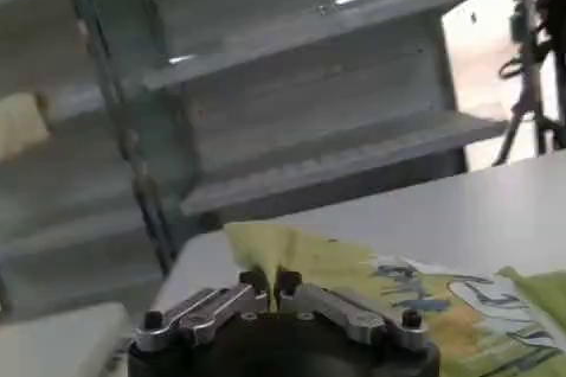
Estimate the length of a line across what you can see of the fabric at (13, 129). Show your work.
True size ~ 15.8 cm
Endpoints: (2, 99), (22, 152)
Size in the image = sqrt((22 - 2)**2 + (152 - 99)**2) = 57 px
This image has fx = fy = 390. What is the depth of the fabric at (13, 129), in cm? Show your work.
Distance = focal length * true size / size in the image = 390 * 15.8 / 57 = 108.1 cm
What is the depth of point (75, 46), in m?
1.415
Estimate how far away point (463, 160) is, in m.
1.366
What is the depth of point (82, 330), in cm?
43.4
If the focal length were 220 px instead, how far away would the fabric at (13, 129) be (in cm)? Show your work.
Distance = focal length * true size / size in the image = 220 * 15.8 / 57 = 61.0 cm
